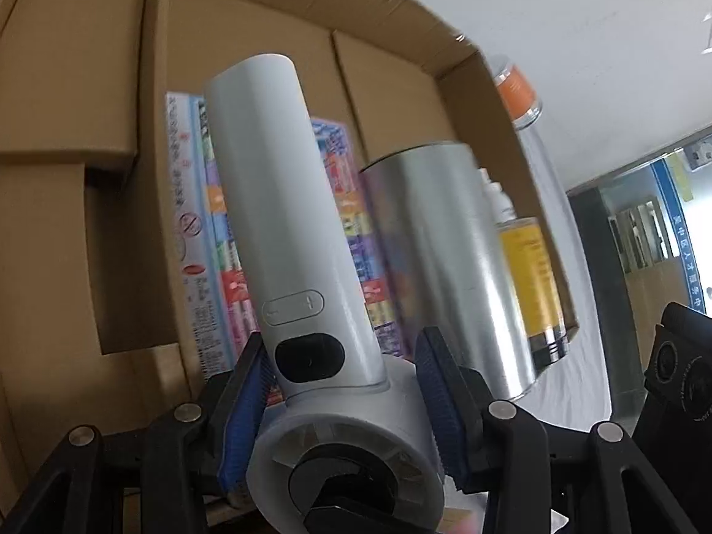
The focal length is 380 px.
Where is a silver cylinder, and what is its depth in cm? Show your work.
Pixel: (431, 209)
Opposite edges: (393, 292), (505, 261)
Size in pixels = √((505 − 393)² + (292 − 261)²) = 116 px
True size ≈ 6.6 cm
Distance from the camera = focal length × true size / size in pixels = 380 × 6.6 / 116 = 21.6 cm
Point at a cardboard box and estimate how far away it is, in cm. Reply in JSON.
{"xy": [121, 32], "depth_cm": 12.9}
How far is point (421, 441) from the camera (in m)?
0.084
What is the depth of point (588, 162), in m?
1.737
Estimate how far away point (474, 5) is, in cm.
46.7
